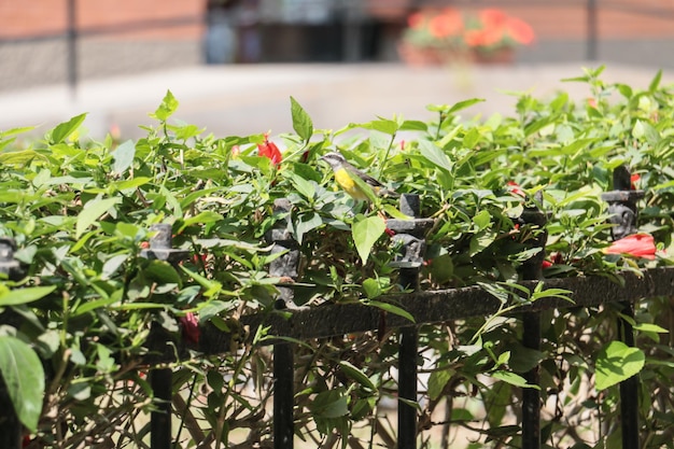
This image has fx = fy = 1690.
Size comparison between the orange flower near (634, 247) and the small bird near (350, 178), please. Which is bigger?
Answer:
Looks like the small bird.
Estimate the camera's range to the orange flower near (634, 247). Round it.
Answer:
7 feet.
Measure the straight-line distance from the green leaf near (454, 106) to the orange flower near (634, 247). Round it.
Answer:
That's roughly 1 foot.
